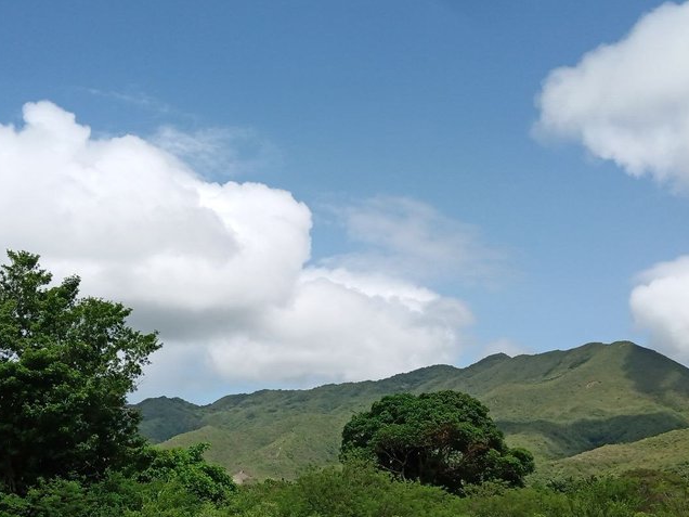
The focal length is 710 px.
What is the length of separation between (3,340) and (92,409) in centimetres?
431

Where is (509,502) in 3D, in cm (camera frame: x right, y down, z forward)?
(566, 836, 2434)

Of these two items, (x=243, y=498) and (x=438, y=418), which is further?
(x=438, y=418)

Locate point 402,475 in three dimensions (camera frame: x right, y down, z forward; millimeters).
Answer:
(3474, 13001, 42523)

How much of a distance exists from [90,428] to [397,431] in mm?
22348

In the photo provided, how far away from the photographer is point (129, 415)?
101 feet

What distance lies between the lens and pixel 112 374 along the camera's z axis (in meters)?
30.4

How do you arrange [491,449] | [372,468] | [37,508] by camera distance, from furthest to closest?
[491,449] → [372,468] → [37,508]

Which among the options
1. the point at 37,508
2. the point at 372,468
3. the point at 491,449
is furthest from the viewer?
the point at 491,449

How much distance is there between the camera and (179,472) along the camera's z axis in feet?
109

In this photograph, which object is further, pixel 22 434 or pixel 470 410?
pixel 470 410

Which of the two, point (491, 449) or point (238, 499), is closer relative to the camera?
point (238, 499)

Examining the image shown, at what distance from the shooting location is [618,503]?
71.9 ft

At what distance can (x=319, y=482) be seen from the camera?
1023 inches

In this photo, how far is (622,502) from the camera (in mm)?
22293

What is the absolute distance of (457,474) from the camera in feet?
149

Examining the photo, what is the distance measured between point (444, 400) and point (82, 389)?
94.8 feet

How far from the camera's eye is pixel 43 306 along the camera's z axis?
95.9ft

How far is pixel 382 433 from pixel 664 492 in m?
22.1

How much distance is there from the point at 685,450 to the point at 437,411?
123 ft

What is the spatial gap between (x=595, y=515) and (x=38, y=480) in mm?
19599

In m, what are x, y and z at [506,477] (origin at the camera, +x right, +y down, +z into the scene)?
(10.21, 13.81, 44.83)

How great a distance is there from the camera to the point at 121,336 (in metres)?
31.4
